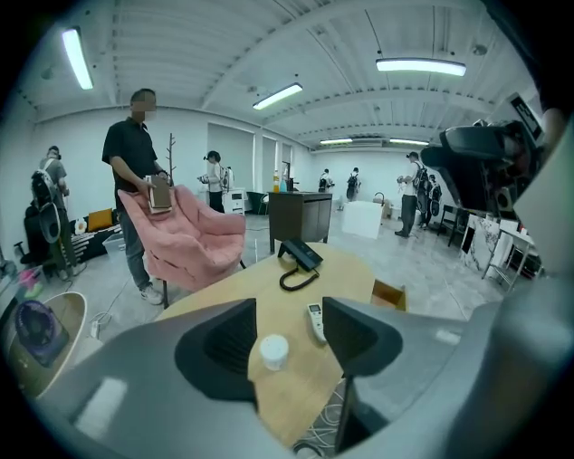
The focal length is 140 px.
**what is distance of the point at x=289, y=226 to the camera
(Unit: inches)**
About 56.2 in from the camera.

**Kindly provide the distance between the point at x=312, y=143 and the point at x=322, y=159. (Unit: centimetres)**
It's about 79.9 cm.

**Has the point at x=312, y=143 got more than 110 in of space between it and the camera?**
yes

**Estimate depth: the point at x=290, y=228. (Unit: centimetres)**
Close to 142.7 cm.

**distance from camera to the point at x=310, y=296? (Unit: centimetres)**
That's 43.4 cm.

